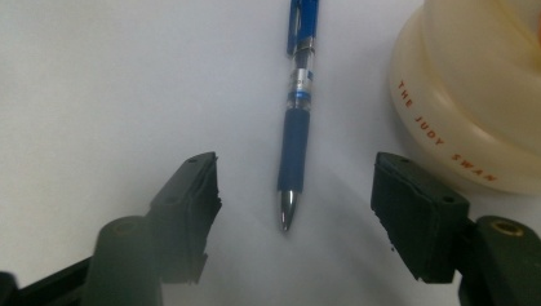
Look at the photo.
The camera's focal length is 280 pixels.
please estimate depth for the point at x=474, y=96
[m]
0.091

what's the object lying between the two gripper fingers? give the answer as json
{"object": "pen"}

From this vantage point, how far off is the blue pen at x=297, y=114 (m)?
0.130

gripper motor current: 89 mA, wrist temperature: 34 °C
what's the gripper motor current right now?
the gripper motor current is 89 mA.

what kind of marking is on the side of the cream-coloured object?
red printed lettering

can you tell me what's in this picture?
a robot gripper's two dark fingers are open over a white surface, with a blue pen between them and part of a rounded cream object with red lettering at the top right.

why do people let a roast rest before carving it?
resting helps the meat hold on to its juices when it's cut.

